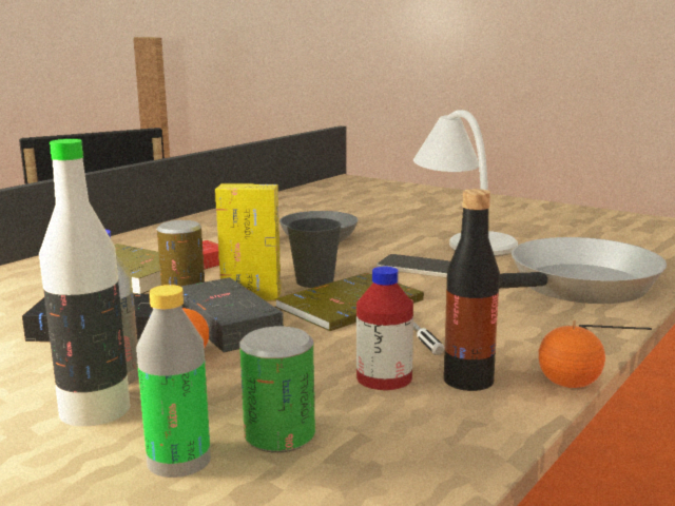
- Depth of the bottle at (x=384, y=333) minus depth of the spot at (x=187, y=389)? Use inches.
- The bottle at (x=384, y=333) is more remote from the camera than the spot at (x=187, y=389) by 6.7 inches.
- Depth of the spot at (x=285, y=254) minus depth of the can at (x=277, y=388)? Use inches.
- The spot at (x=285, y=254) is more remote from the camera than the can at (x=277, y=388) by 27.0 inches.
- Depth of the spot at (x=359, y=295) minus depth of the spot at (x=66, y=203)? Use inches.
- The spot at (x=359, y=295) is more remote from the camera than the spot at (x=66, y=203) by 15.6 inches.
